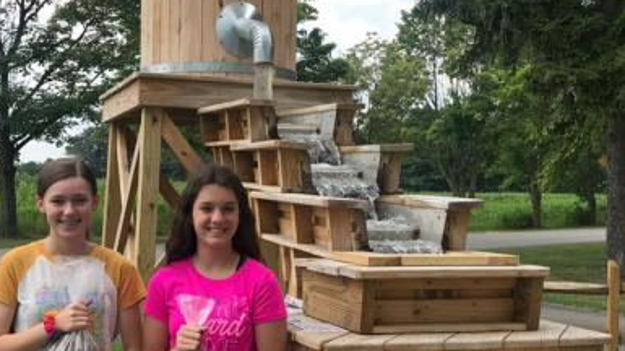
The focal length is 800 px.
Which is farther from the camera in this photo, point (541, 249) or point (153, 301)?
point (541, 249)

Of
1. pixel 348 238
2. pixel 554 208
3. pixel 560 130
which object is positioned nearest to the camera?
pixel 348 238

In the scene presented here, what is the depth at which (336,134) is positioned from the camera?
185 inches

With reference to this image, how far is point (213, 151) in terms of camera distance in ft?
17.6

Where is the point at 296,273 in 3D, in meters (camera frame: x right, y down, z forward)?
(-0.08, 0.49, 3.95)

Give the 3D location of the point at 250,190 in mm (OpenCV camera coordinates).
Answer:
(-343, 86, 4389)

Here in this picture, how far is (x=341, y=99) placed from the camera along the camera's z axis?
5.79 meters

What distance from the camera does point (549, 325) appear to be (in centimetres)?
337

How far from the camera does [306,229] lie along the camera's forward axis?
3.82m

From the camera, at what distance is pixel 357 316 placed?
299 centimetres

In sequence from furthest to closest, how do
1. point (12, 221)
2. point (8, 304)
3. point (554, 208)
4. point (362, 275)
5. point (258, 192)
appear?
point (554, 208) > point (12, 221) > point (258, 192) > point (362, 275) > point (8, 304)

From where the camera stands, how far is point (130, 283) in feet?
8.67

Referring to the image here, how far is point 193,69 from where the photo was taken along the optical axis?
551 centimetres

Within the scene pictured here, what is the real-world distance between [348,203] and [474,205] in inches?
22.5

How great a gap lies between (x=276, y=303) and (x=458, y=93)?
34769mm

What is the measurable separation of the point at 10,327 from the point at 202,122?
314cm

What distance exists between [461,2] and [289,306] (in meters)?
13.7

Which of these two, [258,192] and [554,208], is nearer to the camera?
[258,192]

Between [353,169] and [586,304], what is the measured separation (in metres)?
10.2

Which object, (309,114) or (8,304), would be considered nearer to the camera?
(8,304)

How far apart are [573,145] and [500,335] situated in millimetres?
14322

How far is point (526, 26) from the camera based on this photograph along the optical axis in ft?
51.1

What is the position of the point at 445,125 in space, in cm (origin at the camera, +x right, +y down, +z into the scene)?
(534, -199, 3256)
